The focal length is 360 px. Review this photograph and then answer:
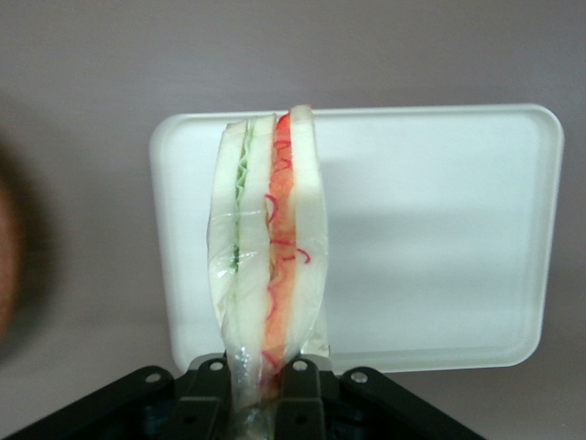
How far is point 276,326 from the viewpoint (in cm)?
12.2

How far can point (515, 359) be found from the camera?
0.381m

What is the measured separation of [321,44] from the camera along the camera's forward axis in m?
0.320

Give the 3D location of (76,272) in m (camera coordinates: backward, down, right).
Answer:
(-0.353, 0.048, -0.219)

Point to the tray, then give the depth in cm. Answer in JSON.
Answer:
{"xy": [439, 229], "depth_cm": 35.1}

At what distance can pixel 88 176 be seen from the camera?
13.25 inches

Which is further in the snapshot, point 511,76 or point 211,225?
point 511,76

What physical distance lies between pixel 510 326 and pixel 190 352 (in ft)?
1.108

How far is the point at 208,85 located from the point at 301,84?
86 mm

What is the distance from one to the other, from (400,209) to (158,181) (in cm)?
23.5

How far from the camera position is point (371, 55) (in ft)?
1.056

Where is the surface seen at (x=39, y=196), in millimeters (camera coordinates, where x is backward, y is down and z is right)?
(-338, -27, -245)

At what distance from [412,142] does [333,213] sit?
0.100 meters

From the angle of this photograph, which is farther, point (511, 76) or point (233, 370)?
point (511, 76)

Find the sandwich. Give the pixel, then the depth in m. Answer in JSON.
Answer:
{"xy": [270, 247], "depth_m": 0.133}

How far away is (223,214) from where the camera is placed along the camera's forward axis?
0.141m

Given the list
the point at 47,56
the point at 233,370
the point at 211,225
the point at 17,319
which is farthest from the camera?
the point at 17,319

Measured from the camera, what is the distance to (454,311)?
368mm

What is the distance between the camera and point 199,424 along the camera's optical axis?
0.084 meters
